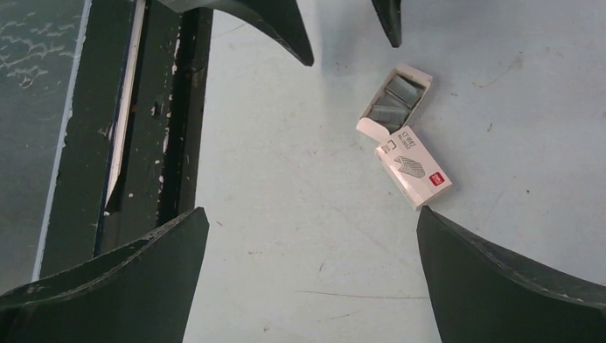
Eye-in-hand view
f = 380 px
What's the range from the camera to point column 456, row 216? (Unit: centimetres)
26.8 cm, roughly.

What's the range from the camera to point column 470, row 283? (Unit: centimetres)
9.8 cm, roughly.

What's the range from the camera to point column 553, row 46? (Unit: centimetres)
27.9 cm, roughly.

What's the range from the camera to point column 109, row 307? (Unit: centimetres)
8.0 cm, roughly.

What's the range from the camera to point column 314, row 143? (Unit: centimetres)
31.4 cm, roughly.

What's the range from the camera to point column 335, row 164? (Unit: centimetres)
30.4 cm, roughly.

